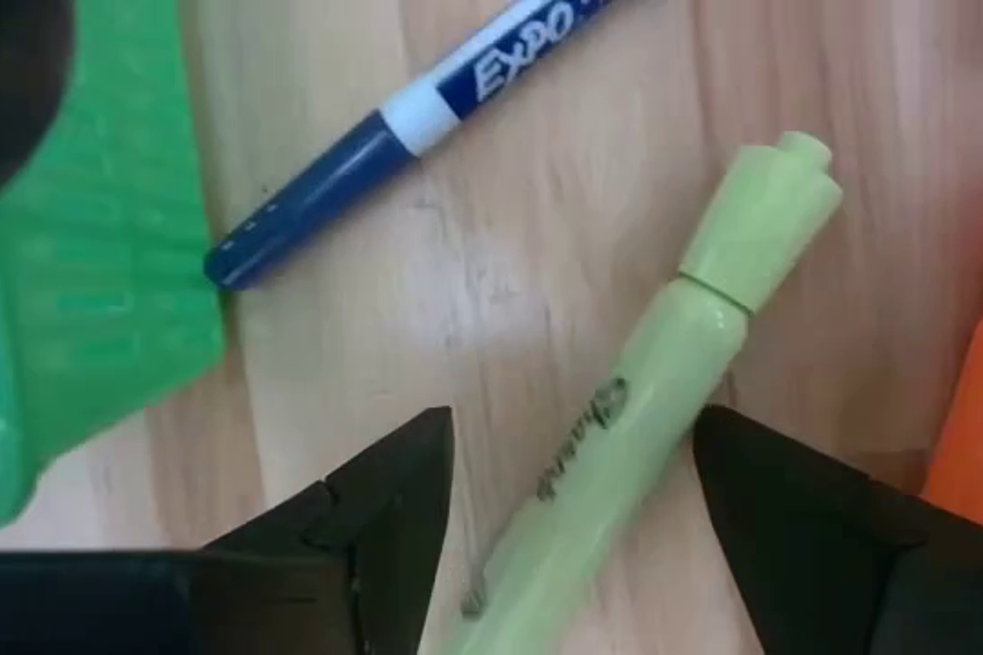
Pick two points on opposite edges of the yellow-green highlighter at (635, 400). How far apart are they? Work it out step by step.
True size ≈ 1.6 cm
Edges: (606, 382), (688, 434)
Size in the image = √((688 − 606)² + (434 − 382)²) = 97 px
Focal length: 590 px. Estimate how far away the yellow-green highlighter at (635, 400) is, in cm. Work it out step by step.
Distance = focal length × true size / size in the image = 590 × 1.6 / 97 = 9.7 cm
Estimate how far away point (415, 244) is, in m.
0.116
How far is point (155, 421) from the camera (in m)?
0.129
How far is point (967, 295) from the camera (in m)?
0.101
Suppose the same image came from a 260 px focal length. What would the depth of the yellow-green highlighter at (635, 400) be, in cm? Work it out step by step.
Distance = focal length × true size / size in the image = 260 × 1.6 / 97 = 4.3 cm
